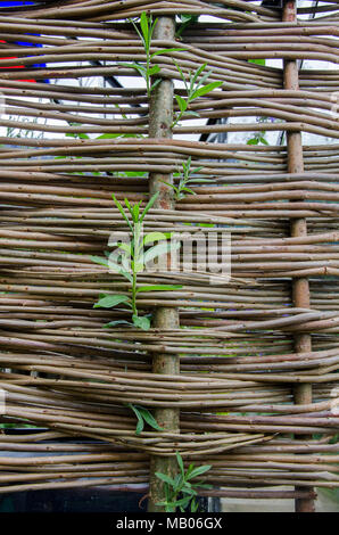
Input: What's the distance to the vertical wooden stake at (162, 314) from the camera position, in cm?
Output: 93.1 cm
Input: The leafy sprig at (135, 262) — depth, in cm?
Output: 90.0 cm
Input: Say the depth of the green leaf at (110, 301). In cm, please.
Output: 89.6 cm
